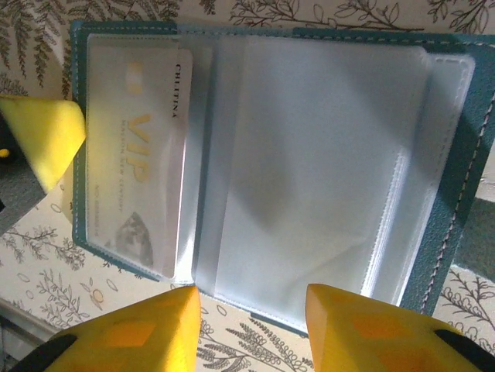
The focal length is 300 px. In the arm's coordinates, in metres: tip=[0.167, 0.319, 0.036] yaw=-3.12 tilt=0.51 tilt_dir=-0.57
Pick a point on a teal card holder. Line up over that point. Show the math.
Teal card holder: pixel (462, 193)
Spot straight below the gripper: (270, 280)
Error right in the image ≈ 0.055 m
Error up in the image ≈ 0.034 m
Image right, in the arm's axes = (cos(yaw), sin(yaw)) = (cos(-3.12), sin(-3.12)) = (-1.000, -0.022)
Image up, in the arm's axes = (-sin(yaw), cos(yaw)) = (0.022, -1.000)
Move = error right * image right + error up * image up = 0.055 * (-1.000, -0.022) + 0.034 * (0.022, -1.000) = (-0.054, -0.035) m
New position = tip + move = (0.167, 0.319) + (-0.054, -0.035) = (0.113, 0.284) m
Distance to move = sqrt((-0.054)^2 + (-0.035)^2) = 0.064 m
Lined up before the move (within 0.02 m)? 0.064 >= 0.02, so no
